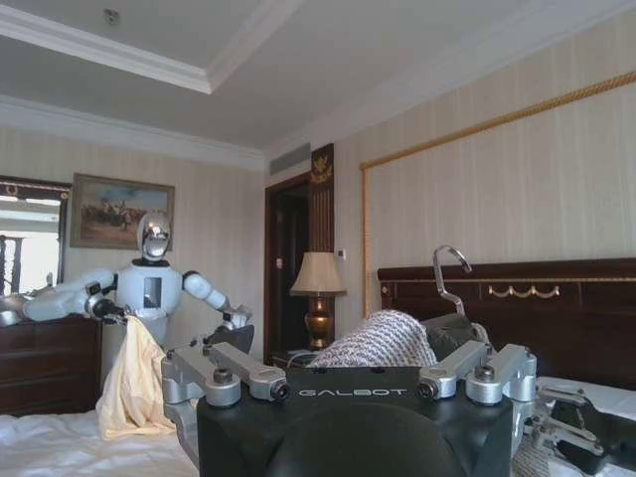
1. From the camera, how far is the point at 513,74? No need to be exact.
210 centimeters.
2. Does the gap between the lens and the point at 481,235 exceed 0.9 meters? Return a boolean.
True
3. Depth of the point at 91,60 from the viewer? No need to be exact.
246 centimeters.
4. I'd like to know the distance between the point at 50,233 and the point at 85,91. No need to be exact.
112 centimeters.
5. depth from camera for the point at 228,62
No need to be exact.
261 centimeters.
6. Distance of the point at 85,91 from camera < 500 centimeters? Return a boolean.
True
